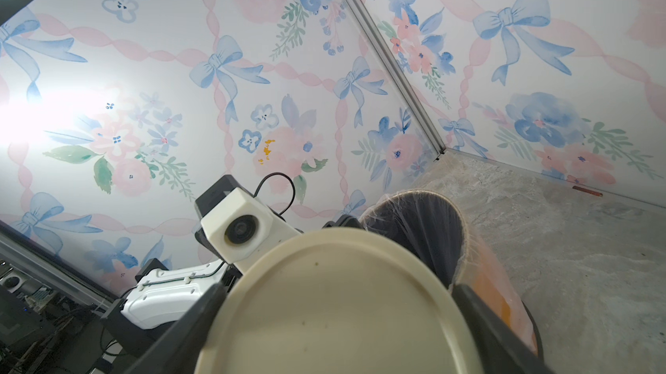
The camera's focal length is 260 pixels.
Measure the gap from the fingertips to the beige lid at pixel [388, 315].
Approx. 1.7 centimetres.

